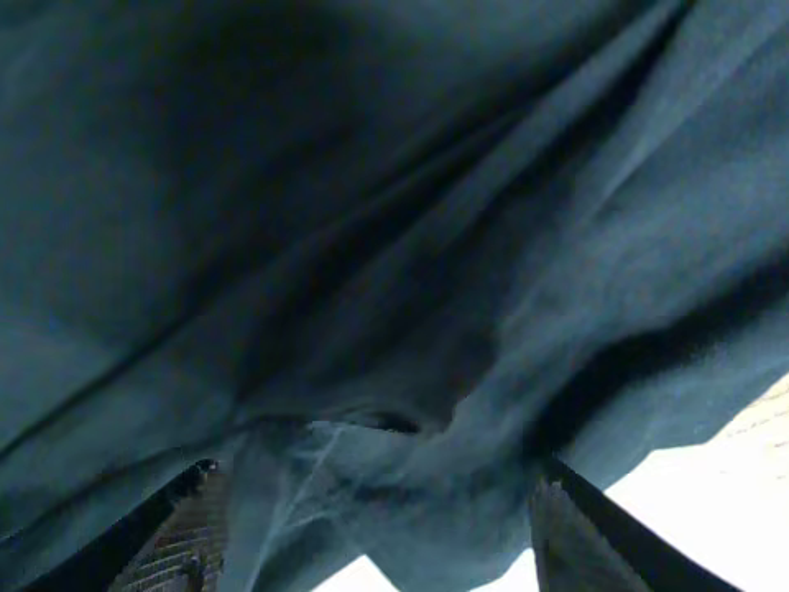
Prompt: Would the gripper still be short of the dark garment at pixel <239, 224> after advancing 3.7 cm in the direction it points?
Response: Yes.

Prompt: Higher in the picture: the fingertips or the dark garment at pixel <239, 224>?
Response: The dark garment at pixel <239, 224>.

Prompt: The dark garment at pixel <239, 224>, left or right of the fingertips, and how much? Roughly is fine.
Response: 3 cm left.

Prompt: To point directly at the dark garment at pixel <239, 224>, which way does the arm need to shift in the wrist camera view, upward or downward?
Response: Up.

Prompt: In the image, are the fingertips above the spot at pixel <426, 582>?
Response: Yes.

